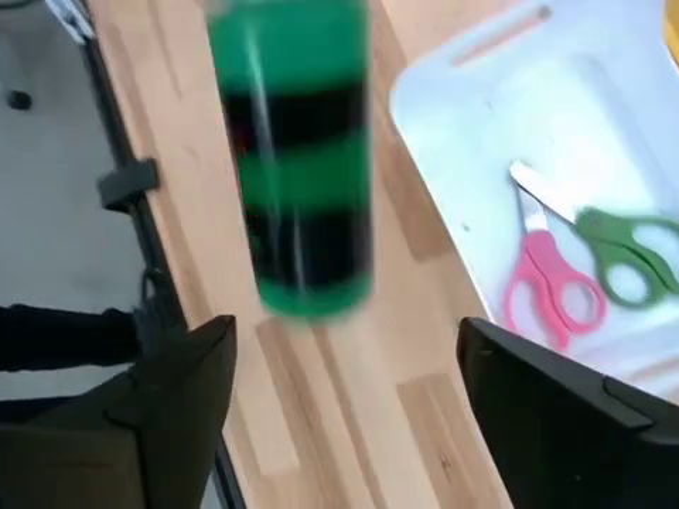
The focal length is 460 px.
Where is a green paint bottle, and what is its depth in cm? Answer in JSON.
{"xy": [287, 43], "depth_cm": 8.5}
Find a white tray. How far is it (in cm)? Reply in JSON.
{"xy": [570, 101], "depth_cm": 29.1}
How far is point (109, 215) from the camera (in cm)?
142.8
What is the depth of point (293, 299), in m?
0.115
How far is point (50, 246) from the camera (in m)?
1.498
